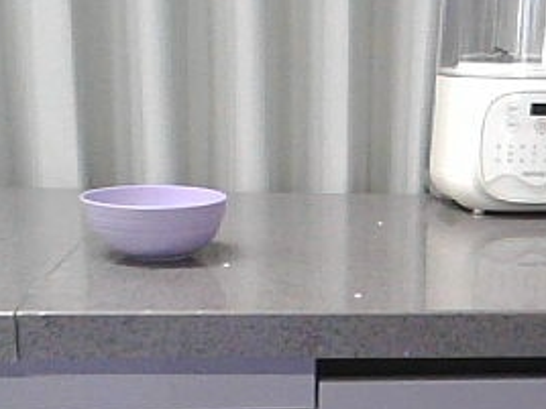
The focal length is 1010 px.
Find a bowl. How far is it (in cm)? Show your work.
Pixel: (143, 220)
Endpoints: (88, 222), (219, 222)
Apparent size = 219 - 88 = 131 px
Physical size ≈ 11.6 cm
Depth = focal length * physical size / apparent size = 1010 * 11.6 / 131 = 89.4 cm
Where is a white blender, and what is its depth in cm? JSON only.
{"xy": [518, 84], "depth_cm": 120.9}
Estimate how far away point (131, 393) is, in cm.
82.0
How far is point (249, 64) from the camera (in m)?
1.361
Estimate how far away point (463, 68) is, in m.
1.264
